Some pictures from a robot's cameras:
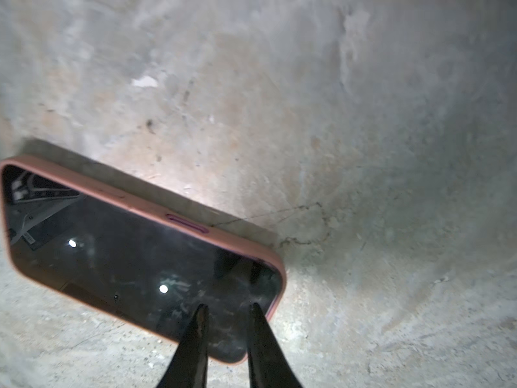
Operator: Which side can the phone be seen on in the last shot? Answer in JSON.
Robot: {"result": "left"}
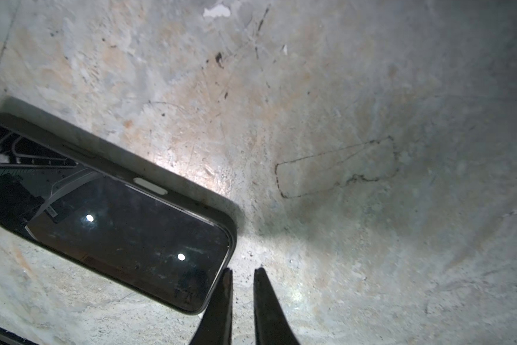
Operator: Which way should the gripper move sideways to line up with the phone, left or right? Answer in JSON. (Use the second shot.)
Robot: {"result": "left"}
